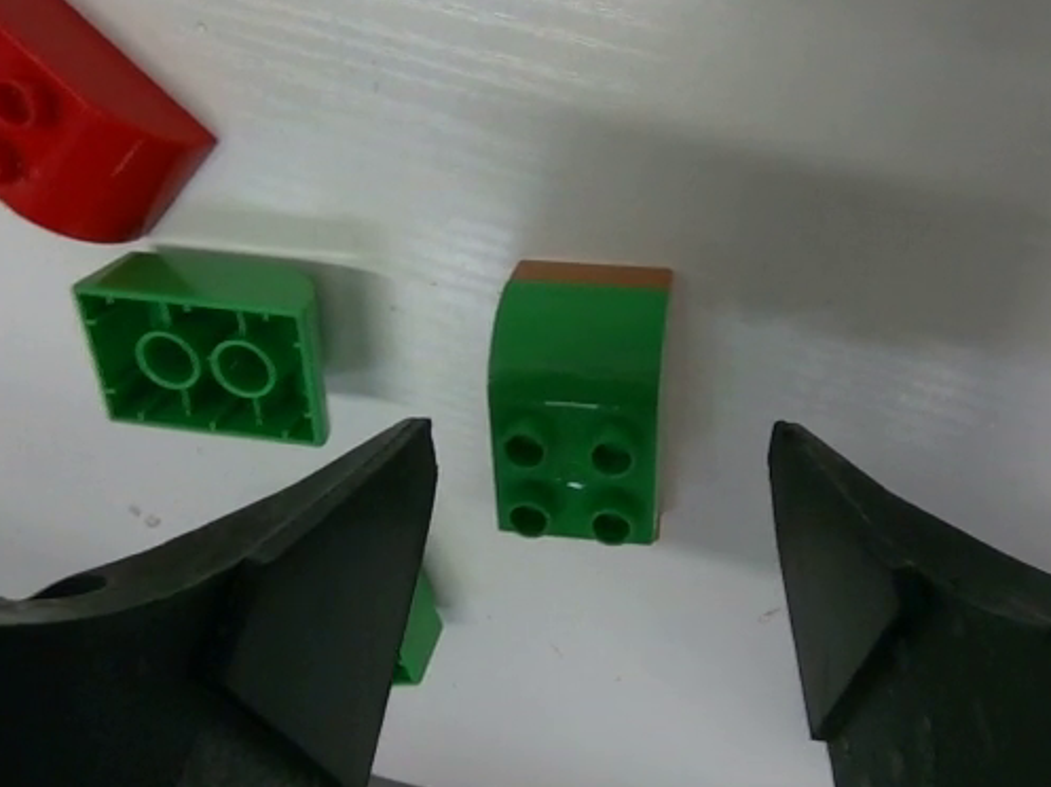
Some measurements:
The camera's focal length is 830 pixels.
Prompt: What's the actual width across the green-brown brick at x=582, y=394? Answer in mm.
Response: 31 millimetres

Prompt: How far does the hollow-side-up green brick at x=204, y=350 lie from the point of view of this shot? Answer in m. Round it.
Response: 0.16 metres

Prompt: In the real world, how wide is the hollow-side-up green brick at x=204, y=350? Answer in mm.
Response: 47 millimetres

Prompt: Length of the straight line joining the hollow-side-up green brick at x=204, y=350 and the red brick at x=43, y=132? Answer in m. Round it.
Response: 0.05 metres

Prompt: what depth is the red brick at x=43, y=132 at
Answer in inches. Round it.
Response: 6 inches

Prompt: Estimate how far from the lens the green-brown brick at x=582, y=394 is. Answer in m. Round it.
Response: 0.15 metres

